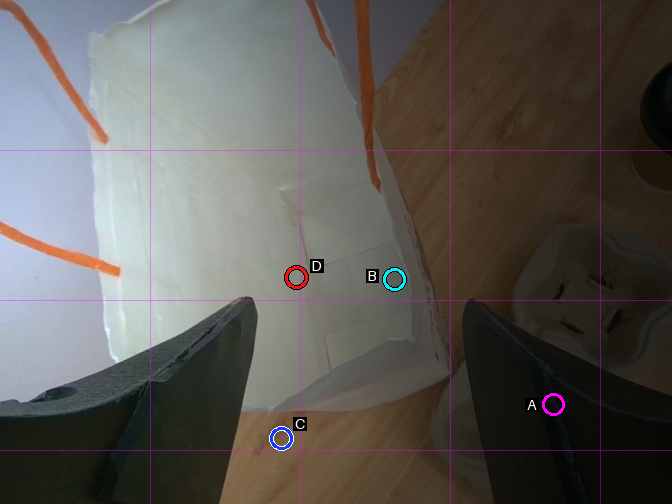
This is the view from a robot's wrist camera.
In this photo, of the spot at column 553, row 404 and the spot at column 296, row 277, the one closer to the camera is the spot at column 553, row 404.
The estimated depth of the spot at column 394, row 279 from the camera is 42.8 centimetres.
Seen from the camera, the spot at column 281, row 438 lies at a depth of 43.0 centimetres.
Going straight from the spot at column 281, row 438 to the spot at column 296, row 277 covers 15.5 centimetres.
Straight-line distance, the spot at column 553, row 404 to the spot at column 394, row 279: 34.9 centimetres.
